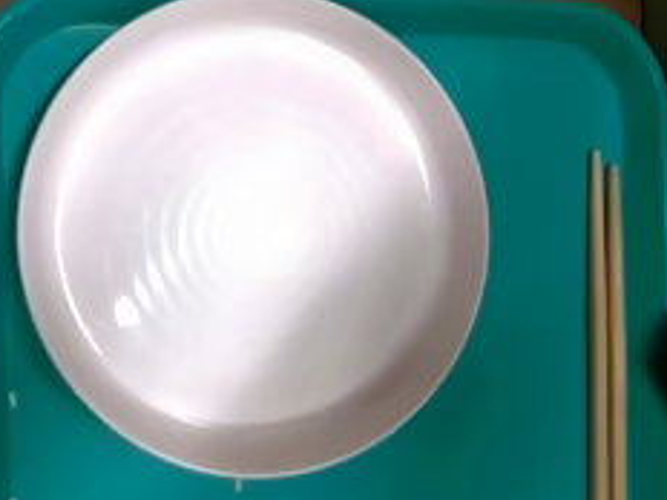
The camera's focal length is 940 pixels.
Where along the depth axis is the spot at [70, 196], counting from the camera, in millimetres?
346
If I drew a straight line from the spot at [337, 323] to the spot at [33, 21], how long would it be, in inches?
6.7
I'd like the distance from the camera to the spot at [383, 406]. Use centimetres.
38.6
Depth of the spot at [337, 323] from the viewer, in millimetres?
385
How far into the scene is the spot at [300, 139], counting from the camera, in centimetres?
37.9
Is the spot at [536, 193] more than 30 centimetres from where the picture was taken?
yes
